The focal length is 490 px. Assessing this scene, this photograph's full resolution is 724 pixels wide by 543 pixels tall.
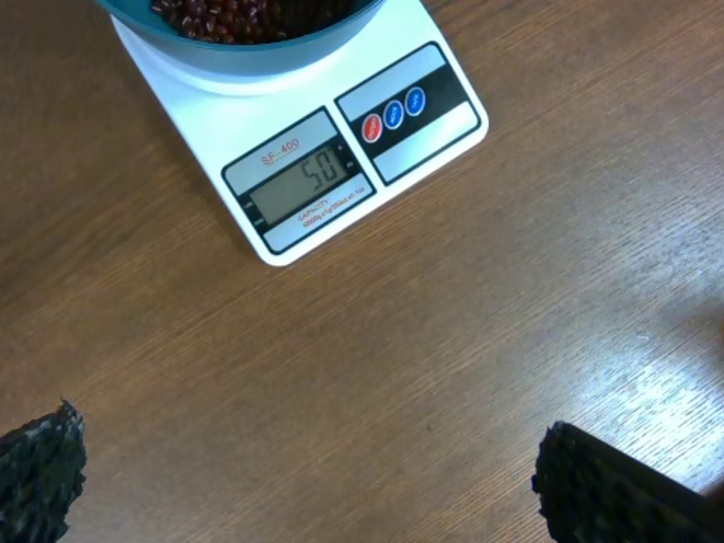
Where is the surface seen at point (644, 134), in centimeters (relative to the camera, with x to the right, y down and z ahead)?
(17.4, -8.4, 31.7)

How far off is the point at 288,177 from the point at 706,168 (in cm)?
26.0

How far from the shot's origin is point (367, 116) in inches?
10.72

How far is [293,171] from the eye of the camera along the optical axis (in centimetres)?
26.6

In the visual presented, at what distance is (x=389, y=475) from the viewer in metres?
0.283

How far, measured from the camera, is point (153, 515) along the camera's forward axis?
0.263 m

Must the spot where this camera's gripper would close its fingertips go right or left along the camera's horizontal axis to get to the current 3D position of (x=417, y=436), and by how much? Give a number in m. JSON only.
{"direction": "right", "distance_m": 0.041}

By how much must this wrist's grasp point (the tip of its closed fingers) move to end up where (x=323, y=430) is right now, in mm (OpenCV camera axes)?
(-13, 57, 185)

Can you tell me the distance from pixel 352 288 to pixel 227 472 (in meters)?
0.126

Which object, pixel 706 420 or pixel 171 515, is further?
pixel 706 420

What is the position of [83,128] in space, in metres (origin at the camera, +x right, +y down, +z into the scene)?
(-0.161, -0.083, 0.270)

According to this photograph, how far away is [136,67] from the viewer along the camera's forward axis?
0.276m

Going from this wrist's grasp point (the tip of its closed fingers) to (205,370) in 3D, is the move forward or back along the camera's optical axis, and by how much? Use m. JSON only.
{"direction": "forward", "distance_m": 0.177}

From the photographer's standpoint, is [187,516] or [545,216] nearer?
[187,516]

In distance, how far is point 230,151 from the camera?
0.259 m

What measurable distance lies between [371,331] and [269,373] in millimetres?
64

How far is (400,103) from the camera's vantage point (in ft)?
0.905

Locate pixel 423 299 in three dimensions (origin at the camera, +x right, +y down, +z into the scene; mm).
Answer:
(35, 16, 292)

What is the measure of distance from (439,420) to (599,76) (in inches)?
9.15

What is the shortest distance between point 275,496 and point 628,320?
0.234m

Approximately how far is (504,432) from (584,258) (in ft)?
0.375

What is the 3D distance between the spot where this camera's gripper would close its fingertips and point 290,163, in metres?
0.196

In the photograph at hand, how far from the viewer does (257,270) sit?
0.279m

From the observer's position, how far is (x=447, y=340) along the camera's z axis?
292 mm

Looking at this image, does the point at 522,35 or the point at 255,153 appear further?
the point at 522,35
